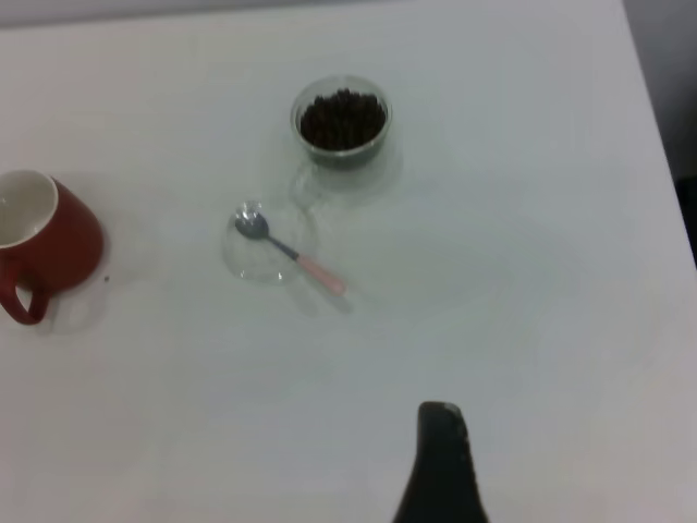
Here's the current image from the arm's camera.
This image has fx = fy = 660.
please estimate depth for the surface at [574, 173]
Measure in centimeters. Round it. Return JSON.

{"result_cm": 60}

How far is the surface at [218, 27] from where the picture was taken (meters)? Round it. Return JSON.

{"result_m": 0.72}

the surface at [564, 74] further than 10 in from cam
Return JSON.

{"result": true}

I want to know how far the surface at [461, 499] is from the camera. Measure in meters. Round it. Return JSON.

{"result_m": 0.09}

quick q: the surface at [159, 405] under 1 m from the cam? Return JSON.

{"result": true}

